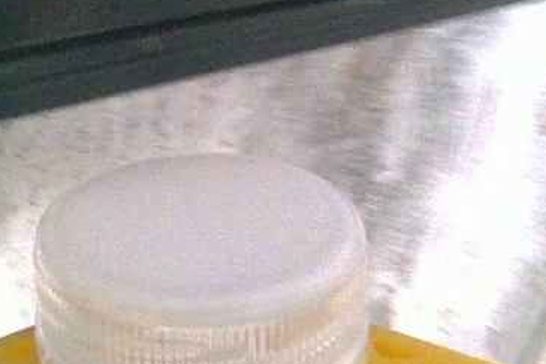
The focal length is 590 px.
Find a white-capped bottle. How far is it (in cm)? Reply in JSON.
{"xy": [204, 279], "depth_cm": 6.4}
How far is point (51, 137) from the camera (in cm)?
11.6
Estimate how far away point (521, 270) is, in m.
0.199
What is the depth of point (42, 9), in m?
0.070
